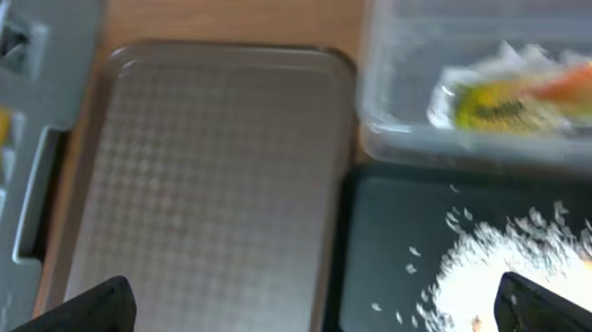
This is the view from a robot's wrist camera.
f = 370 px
Measured from the camera, the spot at (139, 281) is 0.38 m away.
The spot at (480, 166) appears at a camera distance of 0.30 m.
From the lens, the spot at (451, 285) is about 0.30 m away.
Straight-line distance, the spot at (451, 285) to the spot at (559, 260): 0.09 m.
The distance separating the spot at (139, 281) and the spot at (416, 329) is roughly 0.28 m.
The direct distance between the spot at (480, 166) and the spot at (440, 207) works out to 0.05 m.
The spot at (440, 207) sits 0.32 m from the camera.
